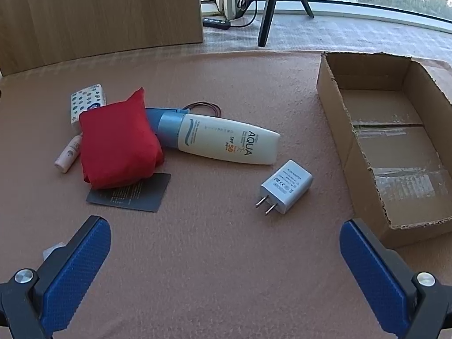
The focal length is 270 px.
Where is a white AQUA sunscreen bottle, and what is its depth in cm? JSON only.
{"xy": [201, 135], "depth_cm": 31.2}
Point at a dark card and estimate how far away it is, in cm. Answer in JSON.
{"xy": [145, 195], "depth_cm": 29.6}
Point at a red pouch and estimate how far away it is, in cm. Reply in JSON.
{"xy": [120, 149], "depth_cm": 29.2}
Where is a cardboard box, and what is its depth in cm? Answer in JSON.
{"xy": [417, 177], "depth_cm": 27.4}
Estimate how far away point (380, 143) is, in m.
0.316
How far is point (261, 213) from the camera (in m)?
0.274
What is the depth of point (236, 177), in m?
0.305
